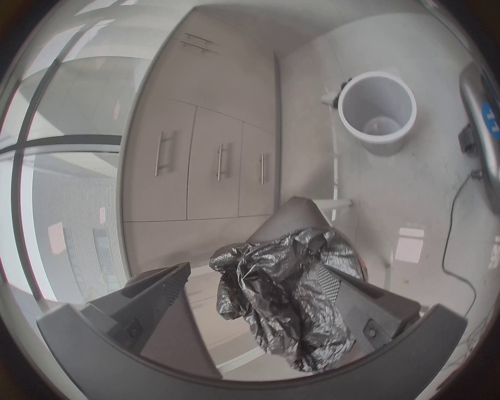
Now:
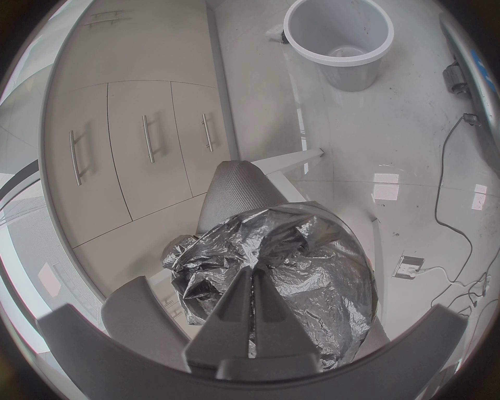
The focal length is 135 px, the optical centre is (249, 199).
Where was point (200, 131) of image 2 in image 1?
[257, 166]
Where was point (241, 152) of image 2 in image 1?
[282, 189]
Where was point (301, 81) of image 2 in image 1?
[343, 142]
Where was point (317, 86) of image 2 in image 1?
[355, 148]
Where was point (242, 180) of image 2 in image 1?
[308, 208]
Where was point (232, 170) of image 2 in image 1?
[302, 202]
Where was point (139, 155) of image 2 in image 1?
[209, 171]
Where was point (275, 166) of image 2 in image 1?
[320, 206]
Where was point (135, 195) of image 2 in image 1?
[196, 201]
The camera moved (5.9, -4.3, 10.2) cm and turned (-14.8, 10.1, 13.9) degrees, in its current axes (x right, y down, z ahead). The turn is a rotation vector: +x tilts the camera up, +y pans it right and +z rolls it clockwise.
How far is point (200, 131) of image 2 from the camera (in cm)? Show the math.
Match in image 1: (257, 166)
Lens distortion: too large to triangulate
Estimated depth ≈ 47.7 cm
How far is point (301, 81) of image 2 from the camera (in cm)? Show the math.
Match in image 1: (343, 142)
Lens distortion: too large to triangulate
Estimated depth ≈ 38.0 cm
